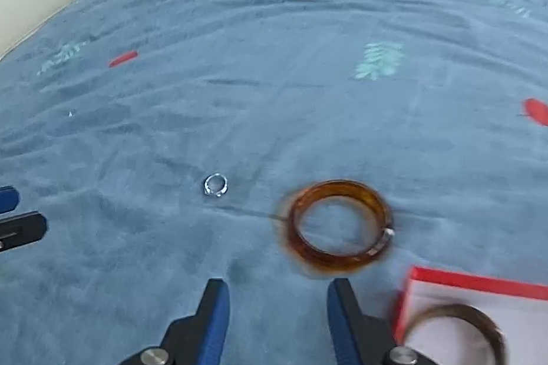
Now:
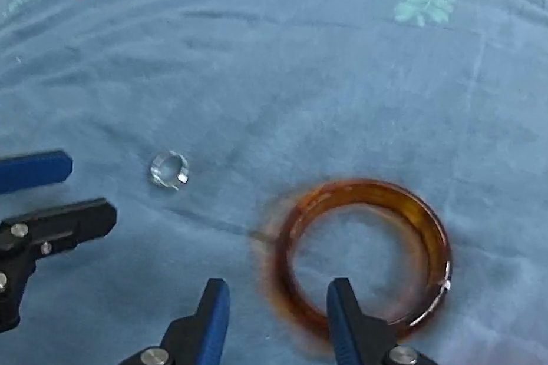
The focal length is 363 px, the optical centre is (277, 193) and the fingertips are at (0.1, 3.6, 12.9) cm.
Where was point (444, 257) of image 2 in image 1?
[388, 220]
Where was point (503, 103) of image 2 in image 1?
[431, 127]
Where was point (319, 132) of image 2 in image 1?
[308, 156]
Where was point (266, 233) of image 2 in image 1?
[280, 215]
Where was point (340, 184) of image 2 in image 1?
[322, 185]
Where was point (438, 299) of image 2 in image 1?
[385, 241]
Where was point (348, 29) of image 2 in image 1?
[323, 88]
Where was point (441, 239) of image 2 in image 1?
[385, 211]
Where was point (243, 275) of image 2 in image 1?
[269, 239]
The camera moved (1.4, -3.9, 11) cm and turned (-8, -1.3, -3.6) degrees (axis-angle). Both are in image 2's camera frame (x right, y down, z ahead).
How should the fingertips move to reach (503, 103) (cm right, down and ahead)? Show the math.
Same point in image 1: (431, 127)
Lens distortion: too large to triangulate
Estimated depth ≈ 19.2 cm
Right of the camera ≈ 14.3 cm
Down from the camera ≈ -5.7 cm
Offset = (right, down, depth) − fingertips = (14.3, -5.7, 19.2) − (0.1, 3.6, 12.9) = (14.2, -9.3, 6.3) cm
Between the fingers? no
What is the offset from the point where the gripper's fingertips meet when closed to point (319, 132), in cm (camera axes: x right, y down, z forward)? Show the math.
Same point in image 1: (308, 156)
Lens distortion: small
With the camera's turn undone = (308, 156) rotated by (8, 1.3, 3.6) degrees = (321, 106)
Parallax in y = 106 − 132 = -26 px
Pixels from centre = 106 − 193 = -87 px
Depth = (focal length × move down − pixels from centre × move ahead) / parallax = (363 × (-3.9) − (-87) × 11) / (-26) = (-1415.7 − (-957)) / (-26) = -458.7 / (-26) = 17.6 cm
Right of the camera = (x − centre x) × depth / focal length = (319 − 277) × 17.6 / 363 = 2.0 cm
Down from the camera = (y − centre y) × depth / focal length = (132 − 193) × 17.6 / 363 = -3.0 cm
Offset = (right, down, depth) − fingertips = (2.0, -3.0, 17.6) − (0.1, 3.6, 12.9) = (1.9, -6.6, 4.7) cm
Between the fingers? no
